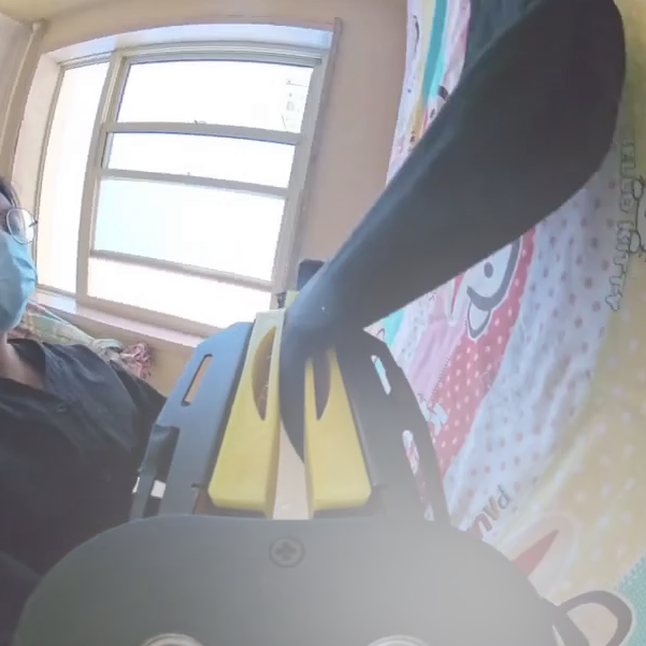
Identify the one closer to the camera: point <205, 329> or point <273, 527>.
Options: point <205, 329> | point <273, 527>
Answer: point <273, 527>
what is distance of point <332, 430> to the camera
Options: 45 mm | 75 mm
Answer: 75 mm
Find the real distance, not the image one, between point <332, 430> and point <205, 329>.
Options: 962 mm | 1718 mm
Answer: 1718 mm
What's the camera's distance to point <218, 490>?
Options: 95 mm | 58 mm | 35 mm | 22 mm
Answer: 58 mm
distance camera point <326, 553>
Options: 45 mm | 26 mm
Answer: 45 mm
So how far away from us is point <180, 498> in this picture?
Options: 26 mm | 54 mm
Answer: 54 mm
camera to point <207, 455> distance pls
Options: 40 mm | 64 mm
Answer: 64 mm
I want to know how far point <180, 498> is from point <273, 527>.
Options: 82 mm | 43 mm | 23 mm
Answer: 23 mm
